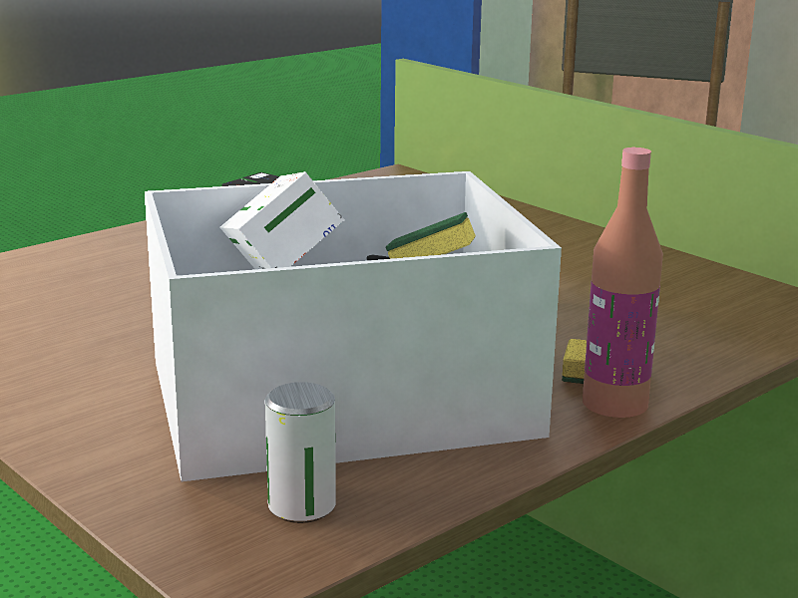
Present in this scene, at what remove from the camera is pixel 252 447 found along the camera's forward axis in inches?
49.45

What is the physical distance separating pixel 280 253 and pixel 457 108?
99.9cm

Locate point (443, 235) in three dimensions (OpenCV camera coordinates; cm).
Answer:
(4.9, -7.0, 136.4)

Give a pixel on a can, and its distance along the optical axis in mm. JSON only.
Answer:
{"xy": [300, 451], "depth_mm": 1146}

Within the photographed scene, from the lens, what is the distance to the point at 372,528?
1.17m

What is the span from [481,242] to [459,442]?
0.931 ft

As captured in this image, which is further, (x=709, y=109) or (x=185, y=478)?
(x=709, y=109)

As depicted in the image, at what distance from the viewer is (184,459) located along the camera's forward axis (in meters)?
1.24

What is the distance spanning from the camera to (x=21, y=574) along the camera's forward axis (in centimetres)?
215.0

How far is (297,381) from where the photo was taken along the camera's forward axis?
4.077 feet

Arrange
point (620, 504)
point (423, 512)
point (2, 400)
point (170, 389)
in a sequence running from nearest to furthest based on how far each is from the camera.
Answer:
1. point (423, 512)
2. point (170, 389)
3. point (2, 400)
4. point (620, 504)

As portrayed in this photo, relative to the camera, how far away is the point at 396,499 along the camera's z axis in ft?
4.01

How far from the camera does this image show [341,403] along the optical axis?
1.26 m

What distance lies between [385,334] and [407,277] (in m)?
0.06

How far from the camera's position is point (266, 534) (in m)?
1.16

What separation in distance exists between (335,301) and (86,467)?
31.7 cm

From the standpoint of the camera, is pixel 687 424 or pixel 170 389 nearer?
pixel 170 389

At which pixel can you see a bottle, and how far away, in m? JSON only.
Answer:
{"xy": [623, 300], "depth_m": 1.344}

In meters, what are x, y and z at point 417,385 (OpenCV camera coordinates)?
(0.019, 0.090, 1.281)
